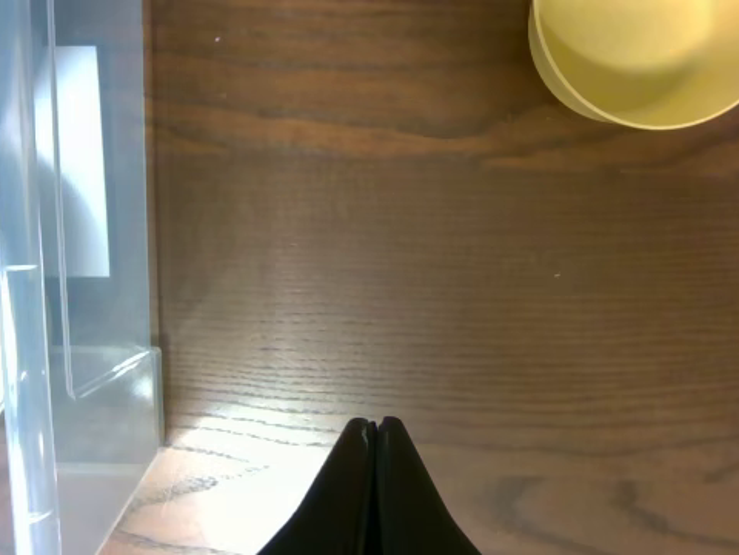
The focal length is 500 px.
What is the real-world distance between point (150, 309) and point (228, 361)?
5.3cm

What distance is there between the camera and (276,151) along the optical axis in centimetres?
27.3

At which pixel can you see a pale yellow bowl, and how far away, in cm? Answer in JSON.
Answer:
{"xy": [667, 56], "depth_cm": 26.4}

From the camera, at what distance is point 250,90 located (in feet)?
0.883

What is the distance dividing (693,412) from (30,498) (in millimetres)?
326

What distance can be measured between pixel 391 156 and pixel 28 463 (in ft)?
0.684

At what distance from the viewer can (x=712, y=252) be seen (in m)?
0.279

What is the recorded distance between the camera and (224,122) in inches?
10.68

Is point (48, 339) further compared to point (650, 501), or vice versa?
point (650, 501)

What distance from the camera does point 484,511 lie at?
30.0cm

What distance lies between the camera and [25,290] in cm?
15.1

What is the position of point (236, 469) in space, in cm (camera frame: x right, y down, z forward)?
(-7.9, 11.4, 29.7)

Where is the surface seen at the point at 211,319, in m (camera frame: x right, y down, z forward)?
(-0.090, 0.024, 0.285)

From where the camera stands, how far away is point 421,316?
28.5 cm

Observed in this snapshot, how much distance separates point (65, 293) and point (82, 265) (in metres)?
0.018

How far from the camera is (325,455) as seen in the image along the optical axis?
29.6 centimetres

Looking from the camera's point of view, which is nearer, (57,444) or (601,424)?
(57,444)

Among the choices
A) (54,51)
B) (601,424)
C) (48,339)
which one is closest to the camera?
(48,339)
